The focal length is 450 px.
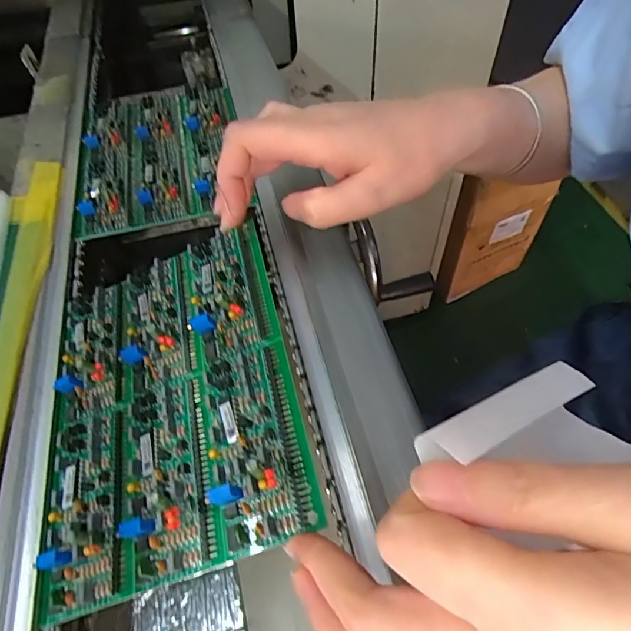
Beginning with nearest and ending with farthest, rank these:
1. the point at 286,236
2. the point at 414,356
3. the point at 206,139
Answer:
the point at 286,236
the point at 206,139
the point at 414,356

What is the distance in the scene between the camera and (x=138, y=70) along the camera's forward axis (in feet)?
2.057

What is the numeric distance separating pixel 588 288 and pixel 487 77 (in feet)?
3.142

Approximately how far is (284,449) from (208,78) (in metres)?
0.434

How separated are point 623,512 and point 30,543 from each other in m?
0.218

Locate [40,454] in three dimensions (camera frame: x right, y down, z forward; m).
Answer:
(-0.131, 0.066, 0.214)

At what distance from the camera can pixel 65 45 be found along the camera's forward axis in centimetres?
47.6

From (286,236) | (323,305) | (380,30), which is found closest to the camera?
(323,305)

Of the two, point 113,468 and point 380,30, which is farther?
point 380,30

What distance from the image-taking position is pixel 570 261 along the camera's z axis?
4.456 ft

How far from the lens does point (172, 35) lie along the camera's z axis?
31.60 inches

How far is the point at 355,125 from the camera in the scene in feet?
0.696

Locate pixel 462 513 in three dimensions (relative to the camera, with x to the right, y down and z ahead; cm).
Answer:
(3.8, 5.1, 11.6)

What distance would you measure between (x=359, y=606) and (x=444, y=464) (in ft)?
0.150

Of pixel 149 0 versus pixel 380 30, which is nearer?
pixel 380 30

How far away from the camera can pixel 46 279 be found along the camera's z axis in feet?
0.908

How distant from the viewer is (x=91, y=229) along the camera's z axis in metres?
0.310

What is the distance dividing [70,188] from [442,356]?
1.261 meters

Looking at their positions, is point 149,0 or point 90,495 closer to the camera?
point 90,495

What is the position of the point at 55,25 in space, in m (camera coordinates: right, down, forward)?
(-0.273, -0.304, 0.472)

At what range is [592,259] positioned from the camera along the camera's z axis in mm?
1352

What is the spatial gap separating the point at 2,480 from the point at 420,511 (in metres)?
0.193

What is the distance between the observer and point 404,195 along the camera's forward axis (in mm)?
225
